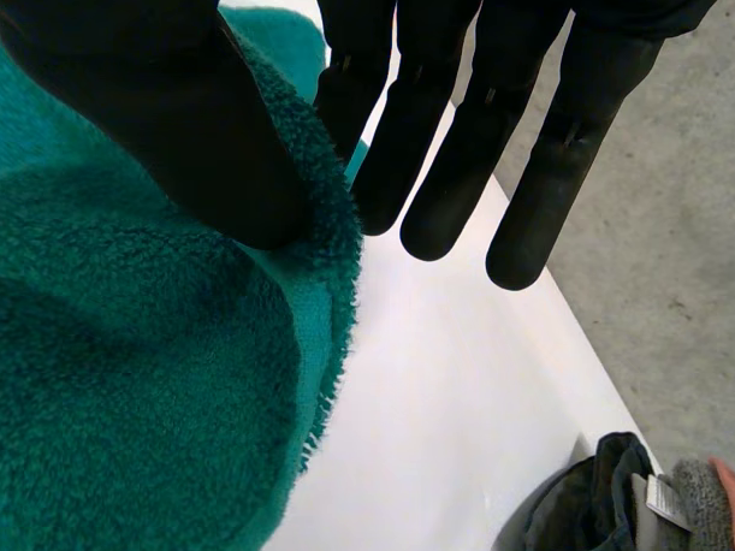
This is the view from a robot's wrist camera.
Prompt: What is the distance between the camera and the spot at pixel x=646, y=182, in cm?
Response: Somewhere near 51.5 centimeters.

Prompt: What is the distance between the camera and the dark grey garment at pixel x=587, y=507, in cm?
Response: Somewhere near 31.9 centimeters.

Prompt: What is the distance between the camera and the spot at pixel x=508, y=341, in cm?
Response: Somewhere near 40.9 centimeters.

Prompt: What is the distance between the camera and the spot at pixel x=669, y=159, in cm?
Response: Somewhere near 49.8 centimeters.

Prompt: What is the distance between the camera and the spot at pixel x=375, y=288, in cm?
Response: Somewhere near 30.1 centimeters.

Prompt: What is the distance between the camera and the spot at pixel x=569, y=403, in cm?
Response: Somewhere near 45.0 centimeters.

